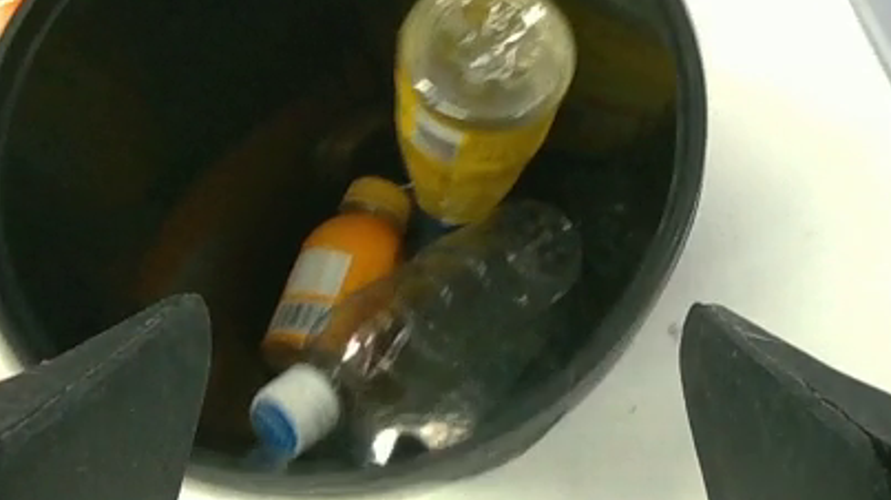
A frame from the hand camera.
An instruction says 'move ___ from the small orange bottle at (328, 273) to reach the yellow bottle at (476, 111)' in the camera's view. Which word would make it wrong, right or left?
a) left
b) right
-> a) left
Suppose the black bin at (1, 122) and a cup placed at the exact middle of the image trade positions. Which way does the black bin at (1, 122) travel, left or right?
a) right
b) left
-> a) right
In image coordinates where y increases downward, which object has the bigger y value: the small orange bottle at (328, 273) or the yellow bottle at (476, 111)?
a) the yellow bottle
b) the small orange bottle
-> b) the small orange bottle
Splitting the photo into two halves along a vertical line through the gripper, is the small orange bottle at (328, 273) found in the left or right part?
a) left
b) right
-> a) left
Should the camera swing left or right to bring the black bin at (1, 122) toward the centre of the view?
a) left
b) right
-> a) left
